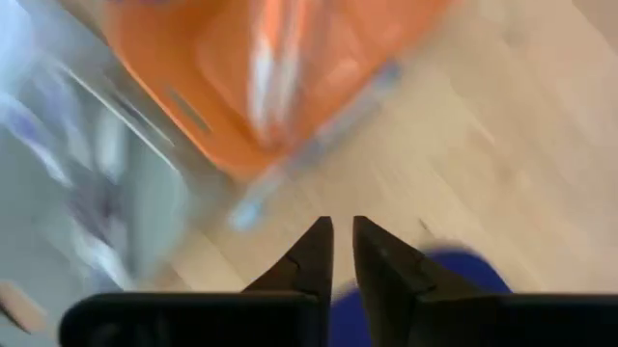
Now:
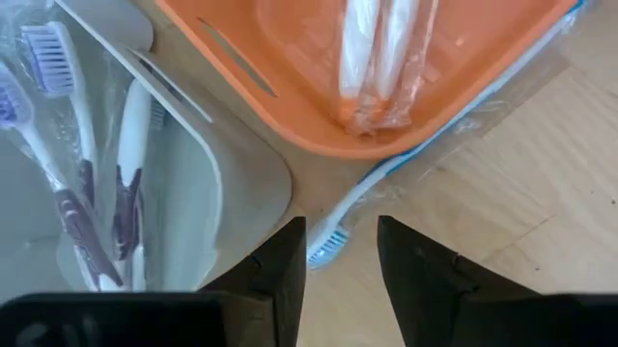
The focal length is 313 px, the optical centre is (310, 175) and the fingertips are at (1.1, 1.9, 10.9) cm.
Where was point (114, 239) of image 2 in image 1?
[99, 212]
